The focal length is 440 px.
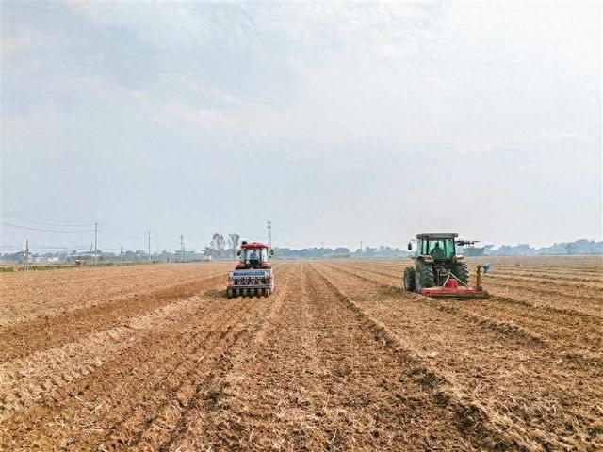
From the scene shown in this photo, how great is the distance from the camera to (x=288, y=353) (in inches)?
325

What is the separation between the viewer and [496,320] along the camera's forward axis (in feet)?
36.4

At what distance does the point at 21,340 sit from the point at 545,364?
10656mm

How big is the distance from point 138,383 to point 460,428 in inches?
179

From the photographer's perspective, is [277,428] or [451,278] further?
[451,278]

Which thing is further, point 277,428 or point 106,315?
point 106,315

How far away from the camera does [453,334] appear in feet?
32.0

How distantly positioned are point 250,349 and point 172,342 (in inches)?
81.5

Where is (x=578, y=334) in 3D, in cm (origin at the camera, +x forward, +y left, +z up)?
(952, -600, -235)

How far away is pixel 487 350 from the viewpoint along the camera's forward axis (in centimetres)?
823

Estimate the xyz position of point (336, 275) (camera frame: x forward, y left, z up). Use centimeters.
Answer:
(3444, -277, -387)

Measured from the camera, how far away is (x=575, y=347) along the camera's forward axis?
332 inches

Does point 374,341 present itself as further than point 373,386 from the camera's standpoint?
Yes

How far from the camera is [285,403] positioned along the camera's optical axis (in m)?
5.61

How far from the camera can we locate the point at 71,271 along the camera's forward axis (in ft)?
146

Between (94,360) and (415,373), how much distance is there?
5.69 meters

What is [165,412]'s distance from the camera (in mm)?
5312

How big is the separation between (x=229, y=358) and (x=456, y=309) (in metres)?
8.13

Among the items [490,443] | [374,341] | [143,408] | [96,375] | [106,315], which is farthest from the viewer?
[106,315]

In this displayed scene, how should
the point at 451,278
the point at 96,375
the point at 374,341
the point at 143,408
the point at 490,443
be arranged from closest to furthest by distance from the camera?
the point at 490,443 → the point at 143,408 → the point at 96,375 → the point at 374,341 → the point at 451,278

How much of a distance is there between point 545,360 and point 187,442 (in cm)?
615

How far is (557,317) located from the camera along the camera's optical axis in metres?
11.7

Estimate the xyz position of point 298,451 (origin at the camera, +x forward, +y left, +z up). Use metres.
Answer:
(4.37, 0.03, -2.24)
